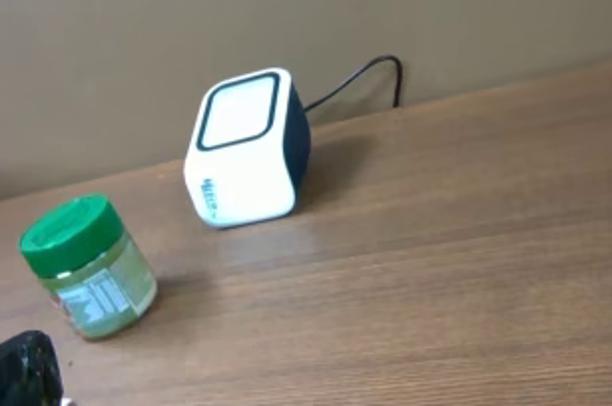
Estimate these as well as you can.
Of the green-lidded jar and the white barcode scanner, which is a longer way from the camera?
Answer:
The white barcode scanner, I'd say.
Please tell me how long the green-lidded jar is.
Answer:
It's 9.8 cm long.
